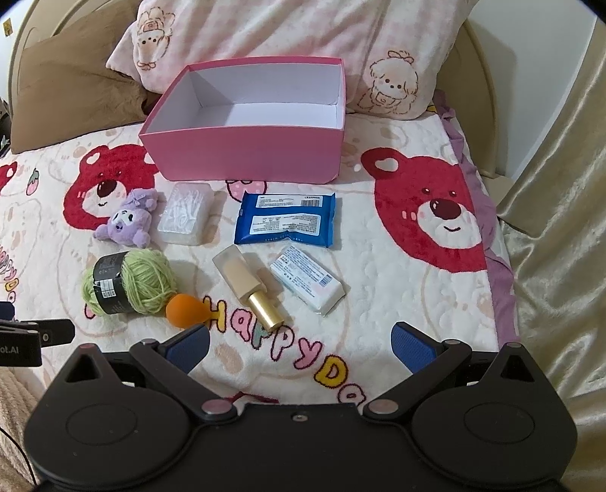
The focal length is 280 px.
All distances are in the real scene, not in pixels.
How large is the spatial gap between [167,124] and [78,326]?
1.115 feet

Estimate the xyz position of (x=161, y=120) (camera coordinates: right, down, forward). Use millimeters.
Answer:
(-218, -226, 370)

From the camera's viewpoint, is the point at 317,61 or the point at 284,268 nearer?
the point at 284,268

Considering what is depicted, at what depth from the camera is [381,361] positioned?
0.295m

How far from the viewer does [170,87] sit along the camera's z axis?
0.370 metres

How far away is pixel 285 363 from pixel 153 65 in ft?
1.893

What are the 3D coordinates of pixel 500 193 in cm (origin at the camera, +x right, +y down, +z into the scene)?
(63.5, -22.3, 71.7)

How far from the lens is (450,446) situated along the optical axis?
41mm

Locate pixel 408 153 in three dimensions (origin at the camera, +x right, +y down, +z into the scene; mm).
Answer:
(182, -184, 428)

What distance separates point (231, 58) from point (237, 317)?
18.00 inches

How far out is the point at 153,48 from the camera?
376 mm

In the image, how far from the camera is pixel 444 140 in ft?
1.448

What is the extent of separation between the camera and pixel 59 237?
370mm

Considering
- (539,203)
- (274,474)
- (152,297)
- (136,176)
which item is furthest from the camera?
(539,203)

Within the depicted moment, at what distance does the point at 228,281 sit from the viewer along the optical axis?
32.2 cm

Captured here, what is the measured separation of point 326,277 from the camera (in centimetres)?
32.2

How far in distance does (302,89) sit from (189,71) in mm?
217

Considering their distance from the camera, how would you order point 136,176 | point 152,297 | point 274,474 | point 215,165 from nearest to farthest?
point 274,474, point 152,297, point 215,165, point 136,176

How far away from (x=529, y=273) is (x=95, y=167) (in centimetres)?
103.3

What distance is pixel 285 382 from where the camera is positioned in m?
0.288

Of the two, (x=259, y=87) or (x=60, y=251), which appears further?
(x=259, y=87)

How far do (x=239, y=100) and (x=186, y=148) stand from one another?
0.213 metres

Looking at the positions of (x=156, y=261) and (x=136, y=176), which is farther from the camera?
(x=136, y=176)
